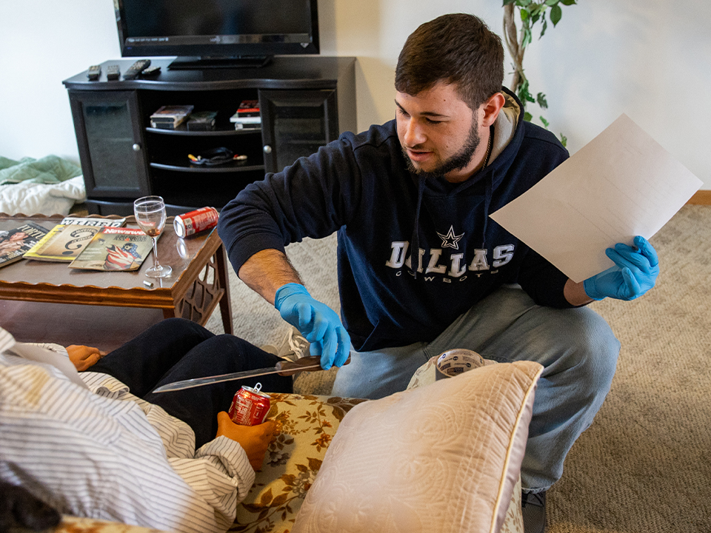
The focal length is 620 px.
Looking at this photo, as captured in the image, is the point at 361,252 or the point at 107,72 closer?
the point at 361,252

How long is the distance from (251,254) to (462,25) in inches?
22.5

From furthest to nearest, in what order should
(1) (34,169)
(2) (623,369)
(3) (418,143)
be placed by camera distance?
(1) (34,169) > (2) (623,369) > (3) (418,143)

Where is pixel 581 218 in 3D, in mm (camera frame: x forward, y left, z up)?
(1129, -407, 88)

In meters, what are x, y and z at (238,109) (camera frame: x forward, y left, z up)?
(2.83, 0.53, 0.71)

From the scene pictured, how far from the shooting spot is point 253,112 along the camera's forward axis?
105 inches

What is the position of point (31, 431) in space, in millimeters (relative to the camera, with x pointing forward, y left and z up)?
(608, 316, -161)

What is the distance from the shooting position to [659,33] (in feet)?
8.53

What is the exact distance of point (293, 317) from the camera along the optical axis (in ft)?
3.58

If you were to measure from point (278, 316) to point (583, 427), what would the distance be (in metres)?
1.14

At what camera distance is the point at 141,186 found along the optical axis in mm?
2808

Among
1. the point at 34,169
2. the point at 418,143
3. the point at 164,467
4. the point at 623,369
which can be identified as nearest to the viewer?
the point at 164,467

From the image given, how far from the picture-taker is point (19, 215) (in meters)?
1.94

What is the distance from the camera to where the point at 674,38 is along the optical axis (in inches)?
102

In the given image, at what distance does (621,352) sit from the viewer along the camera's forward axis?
1886 mm

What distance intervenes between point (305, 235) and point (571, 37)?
192cm

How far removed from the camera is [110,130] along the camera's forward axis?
273 centimetres

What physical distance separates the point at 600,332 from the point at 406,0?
2001 mm

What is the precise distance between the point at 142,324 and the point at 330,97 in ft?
4.20

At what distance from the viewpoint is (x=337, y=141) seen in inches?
50.9

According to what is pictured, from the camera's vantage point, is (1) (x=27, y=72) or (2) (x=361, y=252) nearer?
(2) (x=361, y=252)

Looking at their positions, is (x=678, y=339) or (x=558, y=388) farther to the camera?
(x=678, y=339)

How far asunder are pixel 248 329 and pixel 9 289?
0.73 meters
